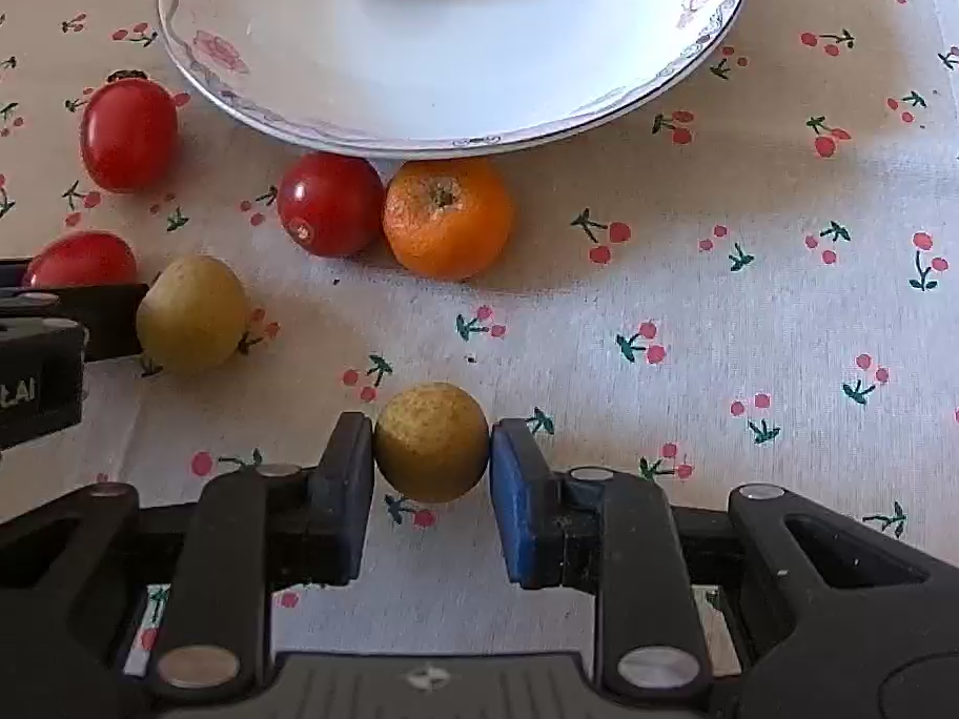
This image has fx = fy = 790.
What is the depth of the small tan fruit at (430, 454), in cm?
14.9
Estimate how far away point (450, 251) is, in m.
0.191
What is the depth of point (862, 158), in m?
0.204
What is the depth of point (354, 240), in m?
0.202
